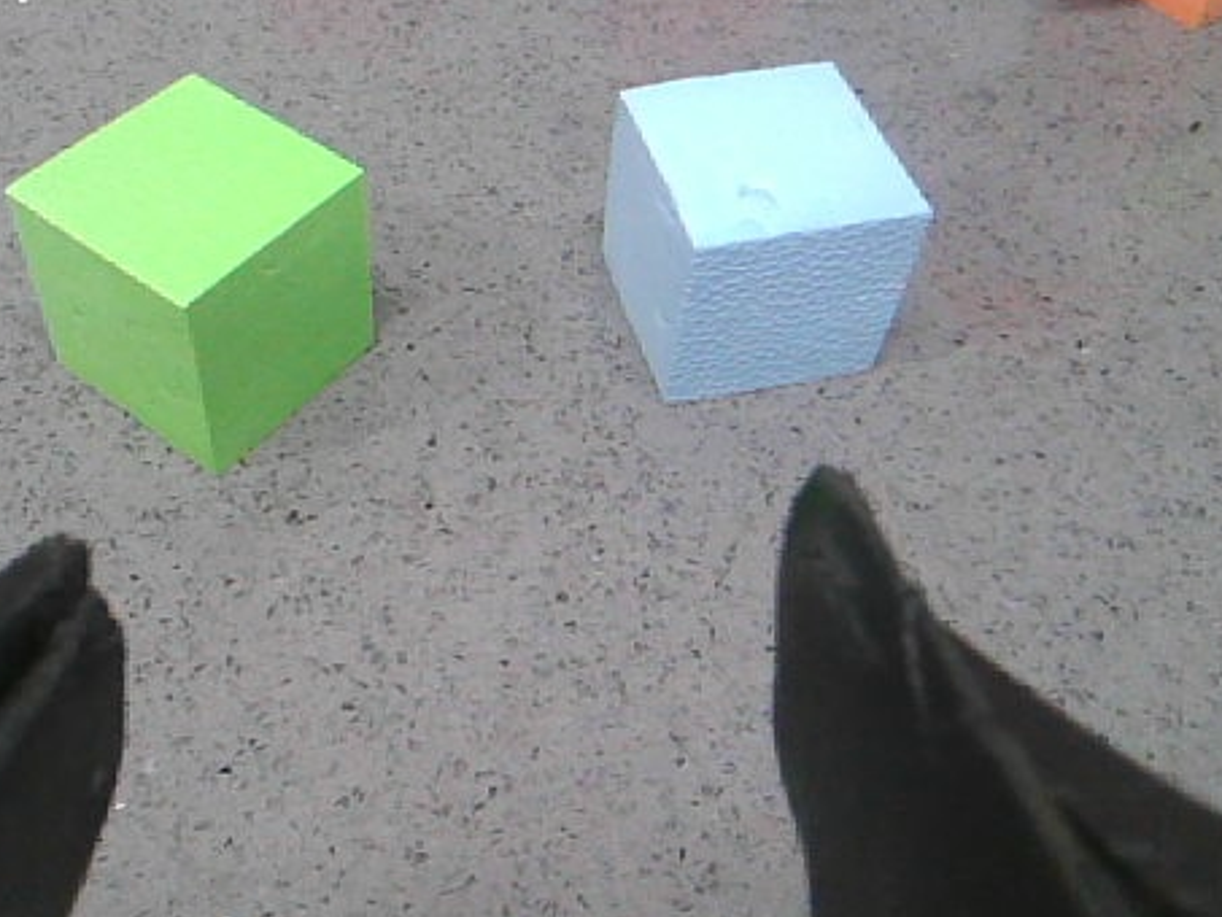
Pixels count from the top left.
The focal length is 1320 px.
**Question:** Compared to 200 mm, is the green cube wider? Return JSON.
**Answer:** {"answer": false}

